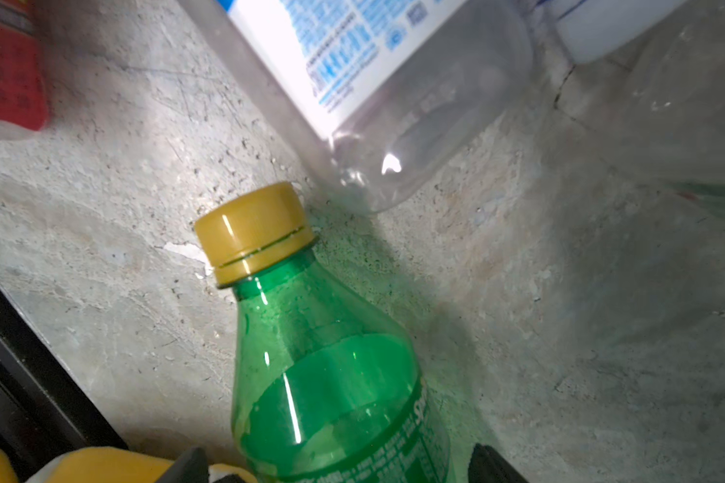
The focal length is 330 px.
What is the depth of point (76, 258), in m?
0.134
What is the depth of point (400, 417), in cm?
8.6
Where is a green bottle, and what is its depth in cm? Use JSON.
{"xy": [326, 386], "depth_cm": 8.4}
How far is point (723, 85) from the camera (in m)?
0.104
